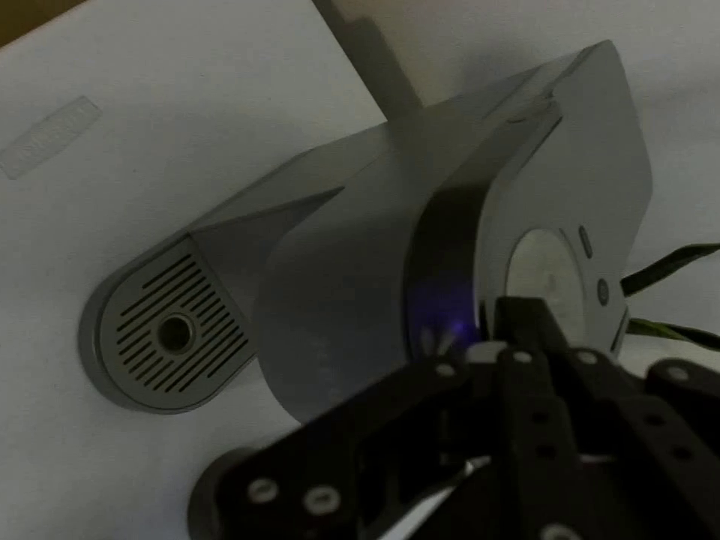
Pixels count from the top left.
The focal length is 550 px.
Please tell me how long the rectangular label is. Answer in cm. 7.4 cm.
